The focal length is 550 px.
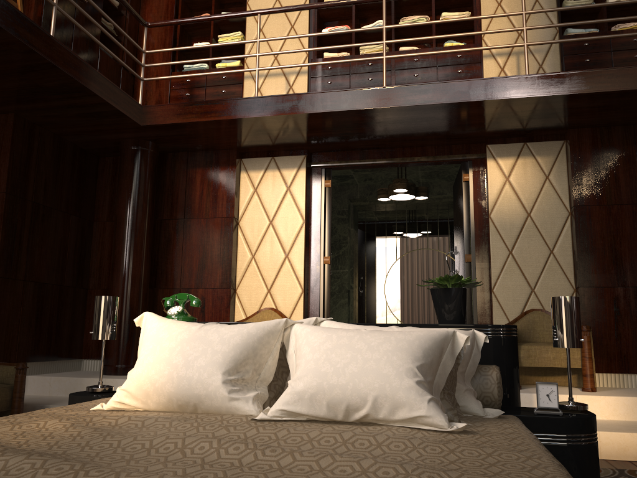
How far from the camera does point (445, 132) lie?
4369 millimetres

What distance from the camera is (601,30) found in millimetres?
4625

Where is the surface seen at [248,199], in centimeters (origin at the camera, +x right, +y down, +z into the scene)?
(-61, -34, 482)

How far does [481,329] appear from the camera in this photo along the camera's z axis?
210cm

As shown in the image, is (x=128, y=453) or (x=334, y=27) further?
(x=334, y=27)

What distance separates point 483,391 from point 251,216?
3.21 meters

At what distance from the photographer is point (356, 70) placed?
16.0 feet

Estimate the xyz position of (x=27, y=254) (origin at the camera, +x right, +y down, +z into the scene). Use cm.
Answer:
(-221, 12, 418)

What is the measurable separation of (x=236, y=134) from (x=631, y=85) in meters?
2.84

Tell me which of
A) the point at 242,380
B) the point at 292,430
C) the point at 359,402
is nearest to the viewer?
the point at 292,430

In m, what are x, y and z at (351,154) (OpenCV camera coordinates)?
(0.29, -0.74, 4.83)

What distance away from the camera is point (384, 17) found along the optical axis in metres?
4.07

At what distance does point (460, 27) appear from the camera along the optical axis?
16.1 feet

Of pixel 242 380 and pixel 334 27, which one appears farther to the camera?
pixel 334 27

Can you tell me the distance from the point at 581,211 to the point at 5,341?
4321 mm

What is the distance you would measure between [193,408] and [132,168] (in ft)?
11.2

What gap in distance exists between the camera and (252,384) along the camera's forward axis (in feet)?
5.27

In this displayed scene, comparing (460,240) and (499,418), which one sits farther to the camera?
(460,240)

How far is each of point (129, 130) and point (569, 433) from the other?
12.6 ft

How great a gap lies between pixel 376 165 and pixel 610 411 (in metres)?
2.55

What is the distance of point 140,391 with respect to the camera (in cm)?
157

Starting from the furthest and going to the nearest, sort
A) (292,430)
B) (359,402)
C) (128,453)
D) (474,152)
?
(474,152) > (359,402) > (292,430) > (128,453)

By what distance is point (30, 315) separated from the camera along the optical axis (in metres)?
4.20
